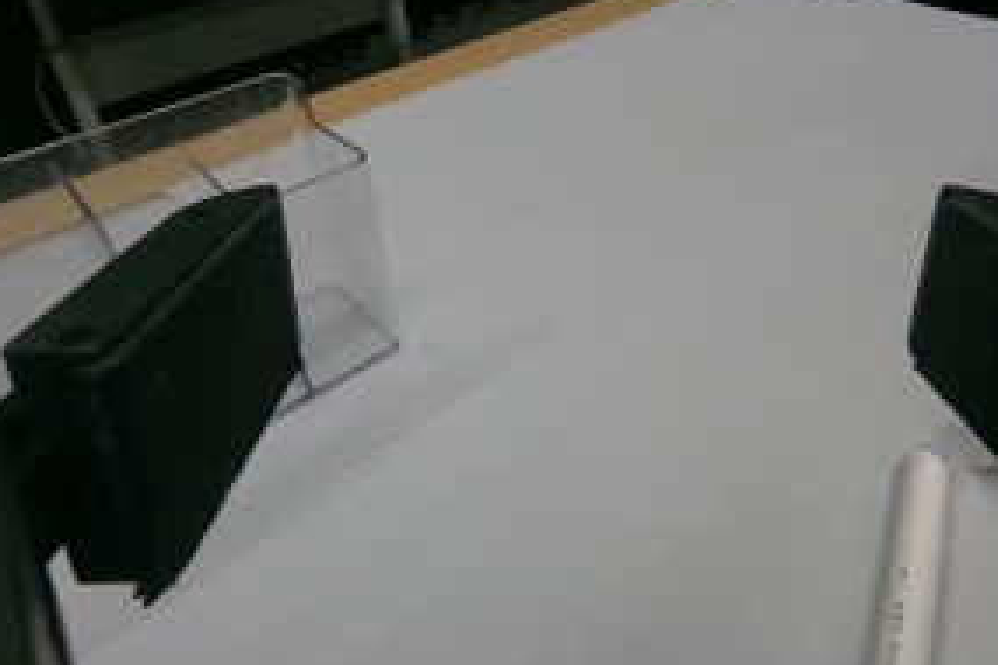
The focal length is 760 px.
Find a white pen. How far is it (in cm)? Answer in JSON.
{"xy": [915, 547], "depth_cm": 21.4}
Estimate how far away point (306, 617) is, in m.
0.218
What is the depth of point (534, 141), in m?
0.456
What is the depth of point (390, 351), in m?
0.310
